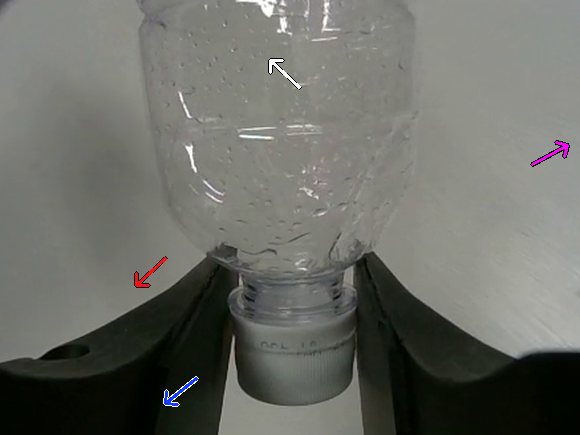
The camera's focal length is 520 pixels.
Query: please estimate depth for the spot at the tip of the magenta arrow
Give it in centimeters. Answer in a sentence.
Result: From the look of it, the spot at the tip of the magenta arrow is 34.9 centimeters from the camera.
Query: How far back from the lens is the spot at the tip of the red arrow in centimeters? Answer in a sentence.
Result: Relative to the camera, the spot at the tip of the red arrow sits at a depth of 47.0 centimeters.
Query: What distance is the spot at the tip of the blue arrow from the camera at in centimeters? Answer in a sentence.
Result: The depth of the spot at the tip of the blue arrow is 7.4 centimeters.
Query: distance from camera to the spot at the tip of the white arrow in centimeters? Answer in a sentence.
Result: The estimated depth of the spot at the tip of the white arrow from the camera is 10.2 centimeters.
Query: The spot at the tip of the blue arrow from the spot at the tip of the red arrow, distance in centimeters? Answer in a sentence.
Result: As the crow flies, the spot at the tip of the blue arrow to the spot at the tip of the red arrow is 41.5 centimeters.
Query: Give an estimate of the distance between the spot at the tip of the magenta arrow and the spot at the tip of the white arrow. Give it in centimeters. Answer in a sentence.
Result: The distance from the spot at the tip of the magenta arrow to the spot at the tip of the white arrow is 31.7 centimeters.
